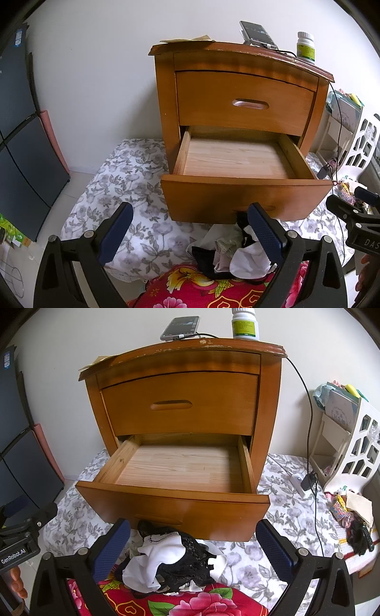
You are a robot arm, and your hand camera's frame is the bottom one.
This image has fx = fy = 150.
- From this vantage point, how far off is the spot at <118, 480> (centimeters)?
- 39.8 centimeters.
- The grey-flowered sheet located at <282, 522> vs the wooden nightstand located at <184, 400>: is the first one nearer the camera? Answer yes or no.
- No.
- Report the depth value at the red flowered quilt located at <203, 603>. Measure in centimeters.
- 16.6 centimeters.
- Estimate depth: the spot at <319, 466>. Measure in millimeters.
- 643 millimeters.
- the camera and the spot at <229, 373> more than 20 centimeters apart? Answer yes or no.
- Yes.
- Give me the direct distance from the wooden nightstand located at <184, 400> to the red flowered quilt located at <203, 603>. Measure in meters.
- 0.405 meters.
